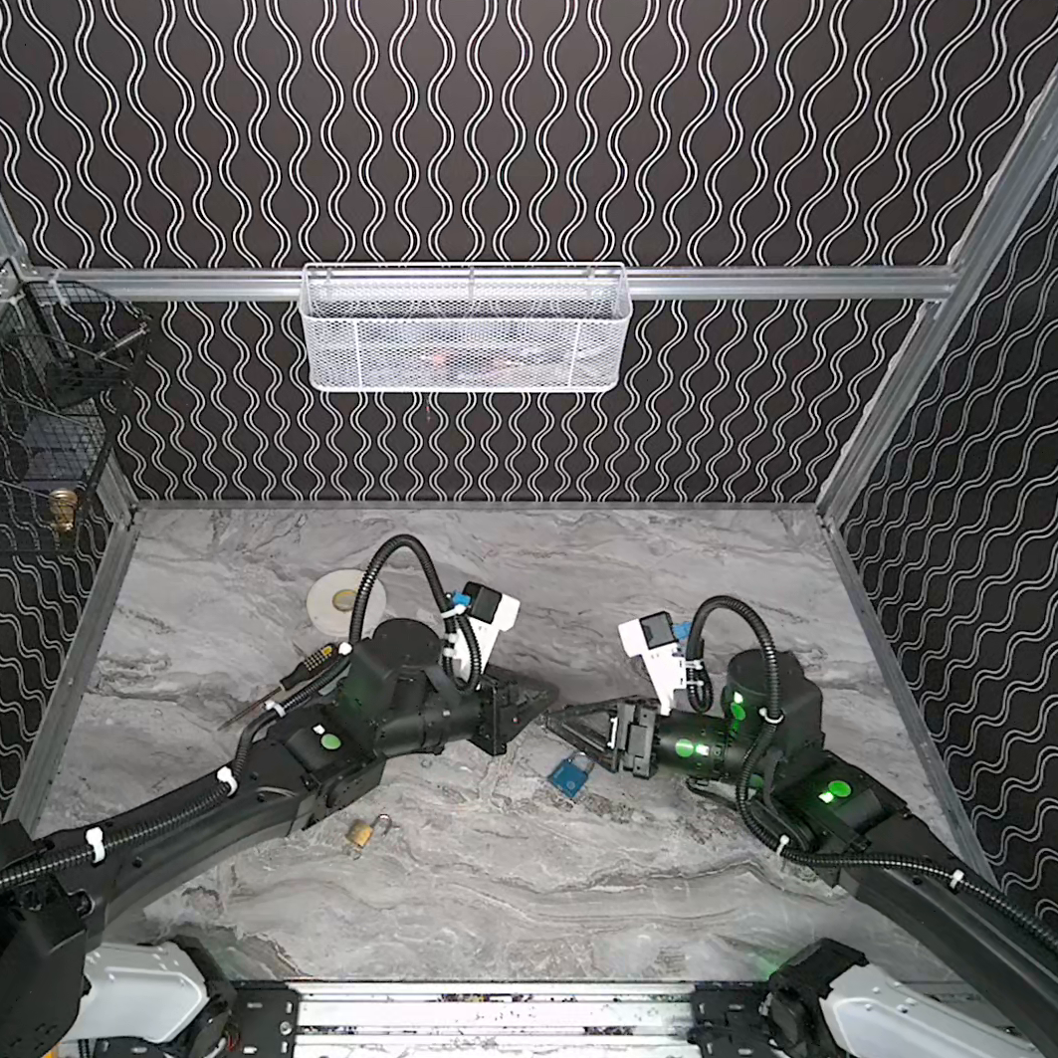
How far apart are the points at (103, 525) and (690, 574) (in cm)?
95.0
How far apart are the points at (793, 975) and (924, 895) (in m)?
0.225
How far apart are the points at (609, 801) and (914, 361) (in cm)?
72.6
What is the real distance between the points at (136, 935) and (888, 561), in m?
1.130
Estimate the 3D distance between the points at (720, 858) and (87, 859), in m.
0.708
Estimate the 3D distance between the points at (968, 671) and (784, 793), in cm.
50.9
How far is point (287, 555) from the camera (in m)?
1.158
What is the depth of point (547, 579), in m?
1.148
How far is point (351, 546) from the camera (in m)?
1.168
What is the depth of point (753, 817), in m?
0.589
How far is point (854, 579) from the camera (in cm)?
119.7
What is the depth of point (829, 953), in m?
0.680
